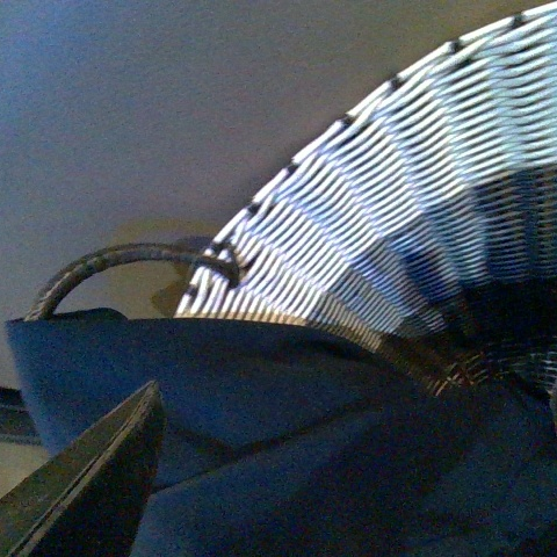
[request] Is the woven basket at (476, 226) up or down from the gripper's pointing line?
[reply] The gripper should go down.
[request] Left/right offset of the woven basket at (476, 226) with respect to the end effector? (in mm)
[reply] It's 136 millimeters right.
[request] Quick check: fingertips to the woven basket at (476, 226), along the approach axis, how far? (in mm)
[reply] 294 millimeters ahead.
